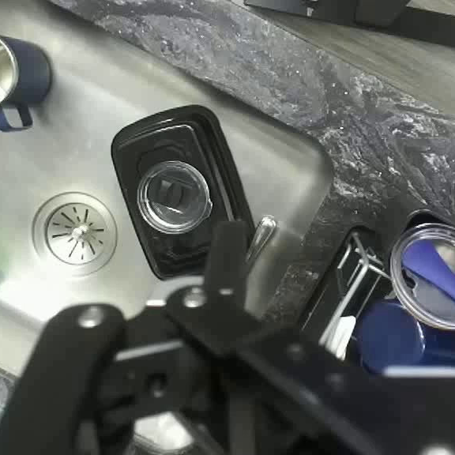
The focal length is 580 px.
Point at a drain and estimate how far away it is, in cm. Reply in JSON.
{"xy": [73, 224], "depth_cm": 78.0}
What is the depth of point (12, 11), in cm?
74.2
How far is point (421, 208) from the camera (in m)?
0.462
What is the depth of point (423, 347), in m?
0.443
